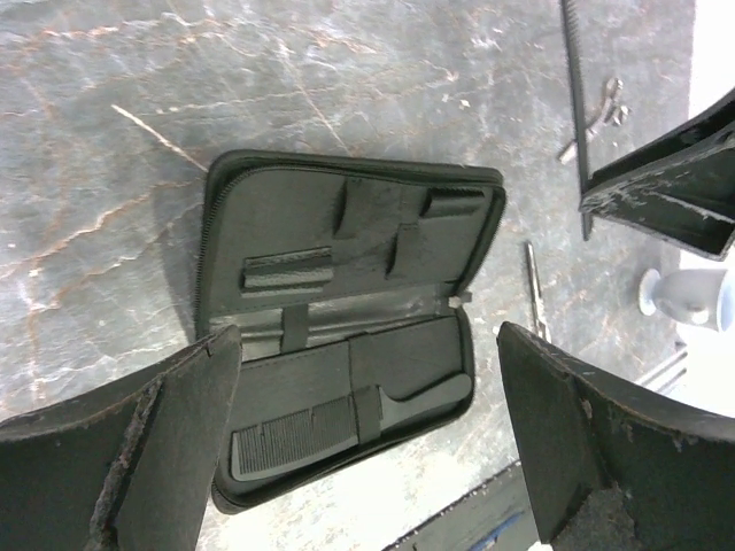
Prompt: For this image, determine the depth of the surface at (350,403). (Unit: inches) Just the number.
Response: 12.2

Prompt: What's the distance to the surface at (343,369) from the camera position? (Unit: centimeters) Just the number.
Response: 30.7

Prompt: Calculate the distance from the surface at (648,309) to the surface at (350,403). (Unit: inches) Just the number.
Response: 20.3

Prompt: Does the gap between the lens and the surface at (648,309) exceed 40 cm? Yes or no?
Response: Yes

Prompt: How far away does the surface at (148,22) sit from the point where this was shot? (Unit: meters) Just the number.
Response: 0.221

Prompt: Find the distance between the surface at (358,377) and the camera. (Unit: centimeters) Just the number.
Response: 31.4

